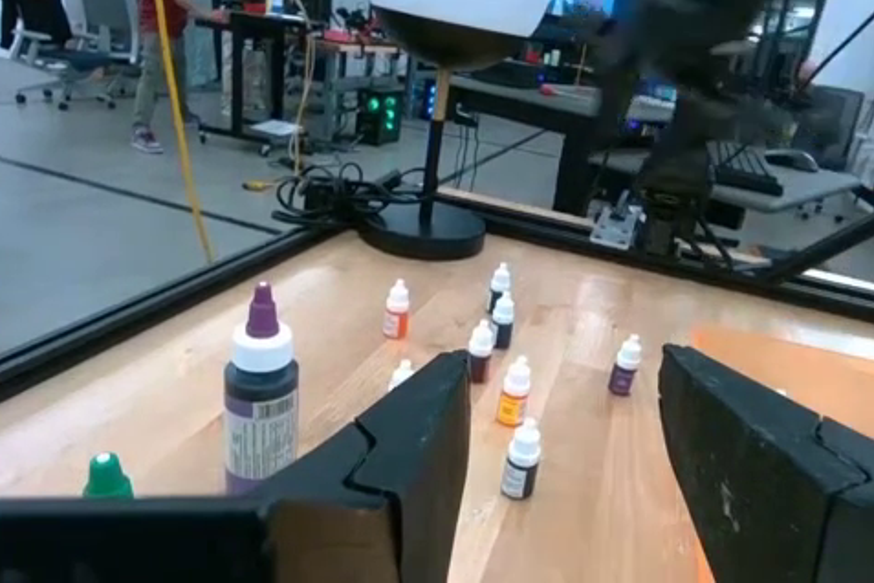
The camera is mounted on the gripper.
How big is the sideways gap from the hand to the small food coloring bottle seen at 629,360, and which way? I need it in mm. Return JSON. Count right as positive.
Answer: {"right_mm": 83}
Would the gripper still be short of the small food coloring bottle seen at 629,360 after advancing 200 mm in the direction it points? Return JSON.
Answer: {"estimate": true}
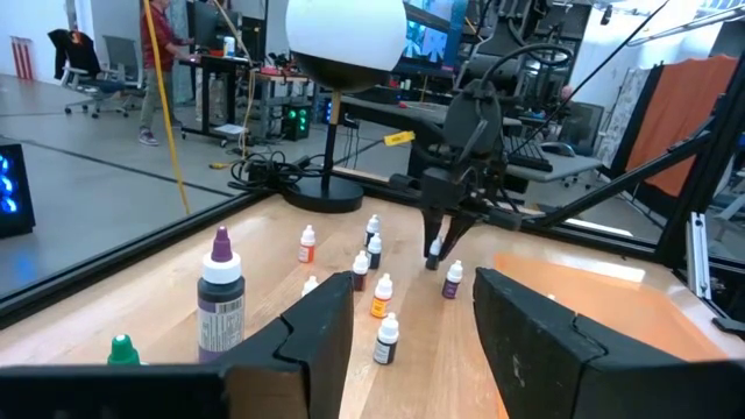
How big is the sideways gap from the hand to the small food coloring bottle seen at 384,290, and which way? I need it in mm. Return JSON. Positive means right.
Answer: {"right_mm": -2}
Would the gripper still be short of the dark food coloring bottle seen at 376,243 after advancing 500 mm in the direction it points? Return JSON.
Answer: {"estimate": false}
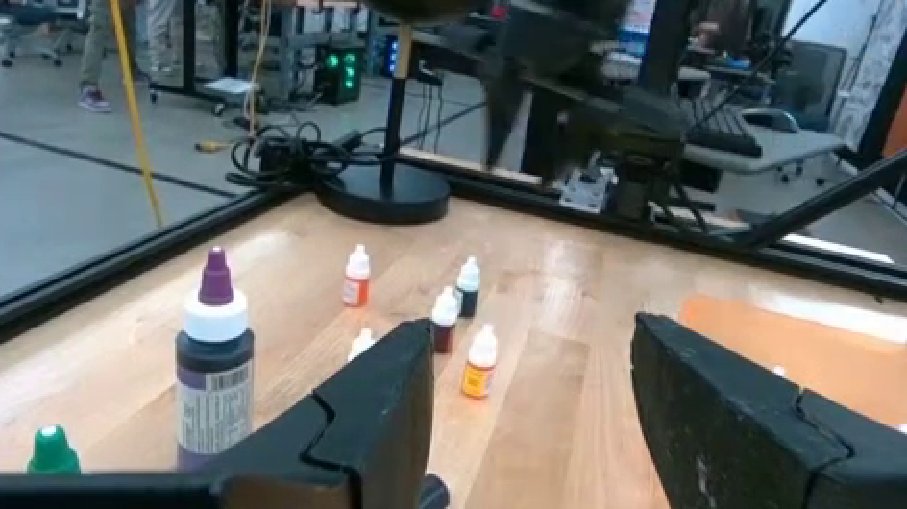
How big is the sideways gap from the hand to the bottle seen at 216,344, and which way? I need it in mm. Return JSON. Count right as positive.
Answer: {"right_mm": -124}
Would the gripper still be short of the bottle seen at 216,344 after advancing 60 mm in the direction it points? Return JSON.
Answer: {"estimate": true}
